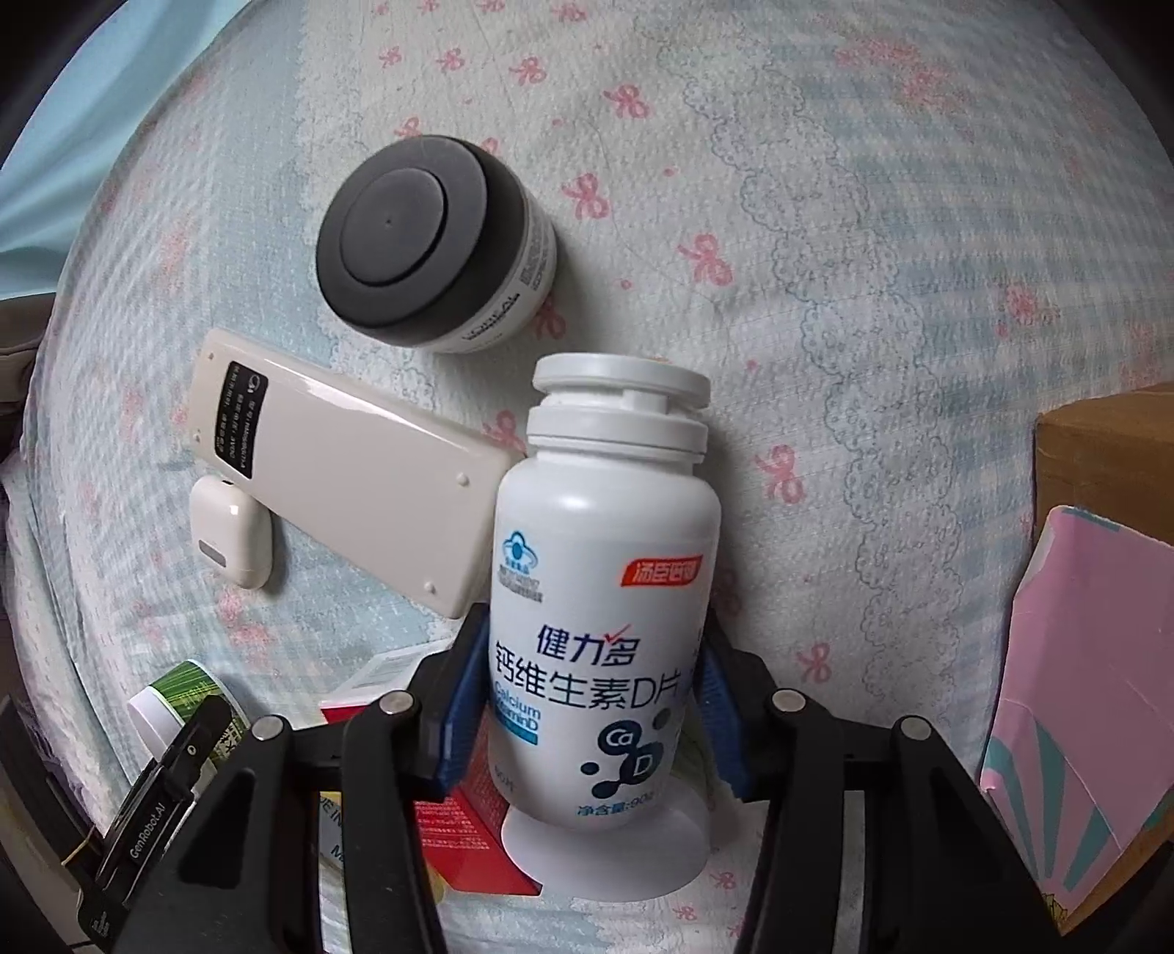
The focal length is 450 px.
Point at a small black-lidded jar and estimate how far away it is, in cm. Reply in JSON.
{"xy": [434, 243], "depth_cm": 7.2}
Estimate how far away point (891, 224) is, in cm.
7.9
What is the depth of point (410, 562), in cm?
11.6
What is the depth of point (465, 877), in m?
0.12
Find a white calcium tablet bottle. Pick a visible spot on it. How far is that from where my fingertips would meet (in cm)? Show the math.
Where the fingertips would meet: at (591, 623), depth ≈ 12.9 cm
White calcium tablet bottle: at (605, 538), depth ≈ 7.3 cm
Forward = object depth - fingertip depth = 7.3 - 12.9 = -5.6 cm
Right of the fingertips ≈ 0.2 cm
Down from the fingertips ≈ -3.0 cm
Distance = √(forward² + right² + down²) = √((-5.6)² + 0.2² + (-3.0)²) = 6.4 cm
